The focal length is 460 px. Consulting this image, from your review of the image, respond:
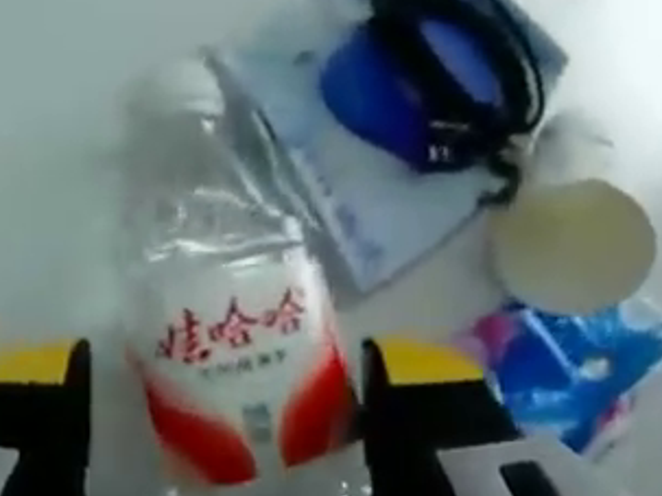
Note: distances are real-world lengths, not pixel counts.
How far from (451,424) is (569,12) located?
1.295ft

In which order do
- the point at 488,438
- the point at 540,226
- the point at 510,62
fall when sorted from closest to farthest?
the point at 488,438, the point at 540,226, the point at 510,62

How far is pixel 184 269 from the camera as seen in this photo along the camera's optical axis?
0.098 meters

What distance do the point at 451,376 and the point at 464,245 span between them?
0.116 metres

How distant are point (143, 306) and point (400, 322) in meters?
0.109

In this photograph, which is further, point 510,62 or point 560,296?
point 510,62

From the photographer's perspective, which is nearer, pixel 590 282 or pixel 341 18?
pixel 590 282

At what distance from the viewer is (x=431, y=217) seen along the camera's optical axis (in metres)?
0.190

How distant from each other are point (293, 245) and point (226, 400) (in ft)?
0.130

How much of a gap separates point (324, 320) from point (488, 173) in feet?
0.434

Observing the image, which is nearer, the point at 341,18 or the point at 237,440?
the point at 237,440

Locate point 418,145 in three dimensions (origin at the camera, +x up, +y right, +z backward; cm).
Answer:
(4.1, 3.7, -18.7)

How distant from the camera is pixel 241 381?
9.5cm

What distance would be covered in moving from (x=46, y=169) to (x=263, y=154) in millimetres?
76

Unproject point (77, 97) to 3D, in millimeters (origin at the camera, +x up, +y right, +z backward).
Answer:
(54, -93, -145)

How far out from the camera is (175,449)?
0.094m

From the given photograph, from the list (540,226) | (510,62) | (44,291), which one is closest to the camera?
(44,291)

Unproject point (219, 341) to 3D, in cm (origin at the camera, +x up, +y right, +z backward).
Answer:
(-2.0, -2.3, -9.5)

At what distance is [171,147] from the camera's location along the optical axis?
0.113 metres

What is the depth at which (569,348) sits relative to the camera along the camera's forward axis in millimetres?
199

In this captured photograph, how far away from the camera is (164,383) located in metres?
0.094

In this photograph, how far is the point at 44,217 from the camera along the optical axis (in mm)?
132

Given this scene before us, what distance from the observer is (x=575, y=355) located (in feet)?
0.650
